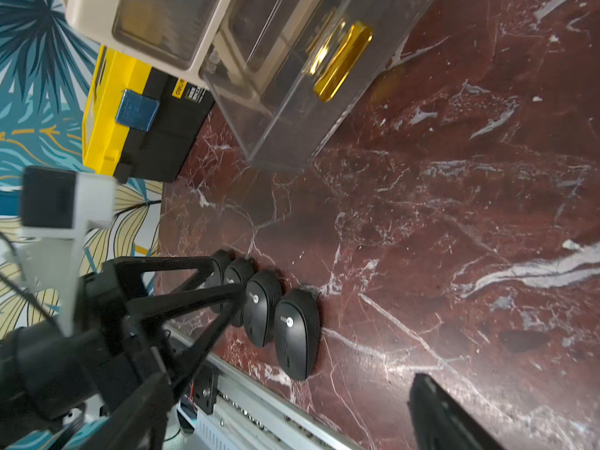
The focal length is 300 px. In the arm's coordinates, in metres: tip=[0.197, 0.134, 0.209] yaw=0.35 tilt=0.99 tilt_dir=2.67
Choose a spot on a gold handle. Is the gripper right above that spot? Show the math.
Gold handle: pixel (359, 35)
Where the gripper would land: (472, 326)
Error right in the picture ≈ -0.010 m
Error up in the picture ≈ 0.173 m
Picture right, in the arm's axes = (cos(yaw), sin(yaw)) = (cos(0.35), sin(0.35)) = (0.939, 0.343)
Picture up, in the arm's axes = (-sin(yaw), cos(yaw)) = (-0.343, 0.939)
Move = error right * picture right + error up * picture up = -0.010 * (0.939, 0.343) + 0.173 * (-0.343, 0.939) = (-0.069, 0.159) m
Goal = tip + move = (0.197, 0.134) + (-0.069, 0.159) = (0.128, 0.293) m
Length of the move = sqrt((-0.069)^2 + 0.159^2) = 0.173 m
Lined up (within 0.02 m)? 0.173 >= 0.02, so no
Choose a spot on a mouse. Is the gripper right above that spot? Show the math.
Mouse: pixel (298, 316)
Where the gripper would land: (472, 326)
Error right in the picture ≈ -0.167 m
Error up in the picture ≈ -0.004 m
Picture right, in the arm's axes = (cos(yaw), sin(yaw)) = (cos(0.35), sin(0.35)) = (0.939, 0.343)
Picture up, in the arm's axes = (-sin(yaw), cos(yaw)) = (-0.343, 0.939)
Move = error right * picture right + error up * picture up = -0.167 * (0.939, 0.343) + (-0.004) * (-0.343, 0.939) = (-0.155, -0.061) m
Goal = tip + move = (0.197, 0.134) + (-0.155, -0.061) = (0.042, 0.073) m
Length of the move = sqrt((-0.155)^2 + (-0.061)^2) = 0.167 m
Lined up (within 0.02 m)? 0.167 >= 0.02, so no
